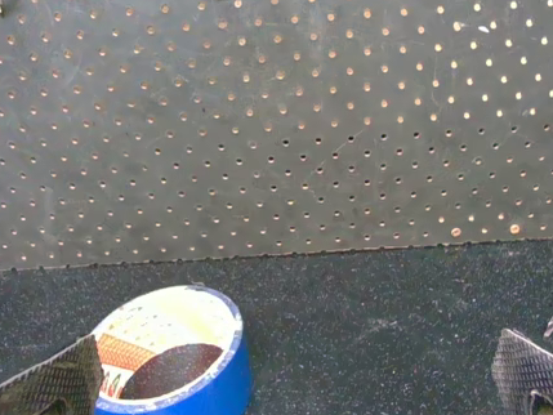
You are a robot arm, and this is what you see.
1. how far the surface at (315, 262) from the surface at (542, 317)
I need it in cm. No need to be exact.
About 17 centimeters
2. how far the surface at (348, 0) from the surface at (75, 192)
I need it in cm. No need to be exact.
About 27 centimeters
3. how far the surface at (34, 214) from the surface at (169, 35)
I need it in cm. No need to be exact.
About 20 centimeters
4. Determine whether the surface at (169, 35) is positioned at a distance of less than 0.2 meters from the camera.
No
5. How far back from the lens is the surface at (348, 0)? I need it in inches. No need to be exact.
About 11 inches
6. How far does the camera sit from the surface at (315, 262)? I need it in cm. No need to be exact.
About 36 centimeters
